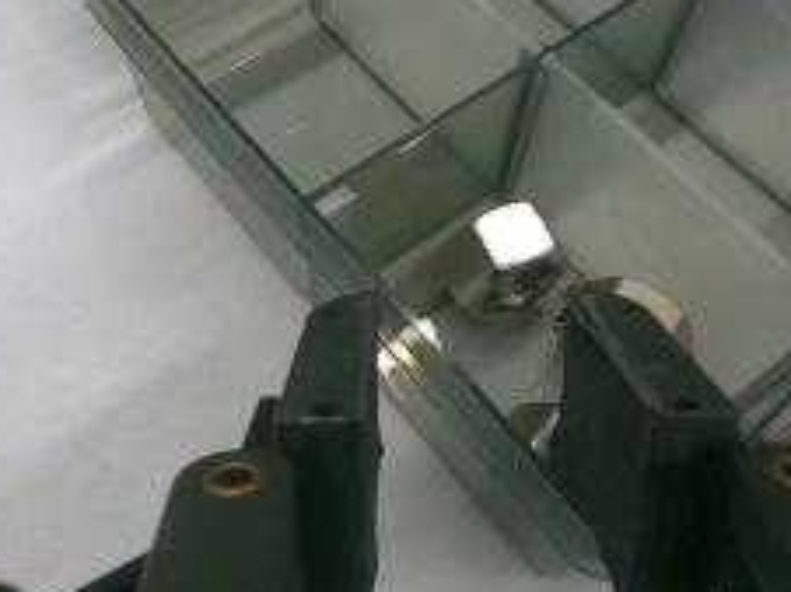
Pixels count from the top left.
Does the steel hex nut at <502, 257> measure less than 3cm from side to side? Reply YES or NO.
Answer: YES
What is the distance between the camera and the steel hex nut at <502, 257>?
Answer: 12.3cm
